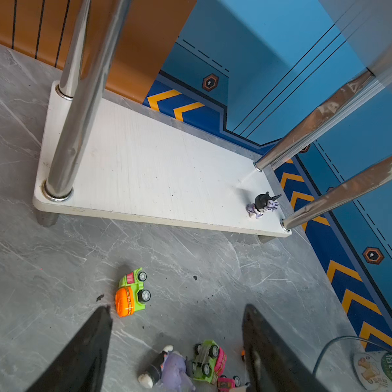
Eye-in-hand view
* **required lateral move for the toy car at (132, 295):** left
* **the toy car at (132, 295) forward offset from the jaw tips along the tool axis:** 13 centimetres
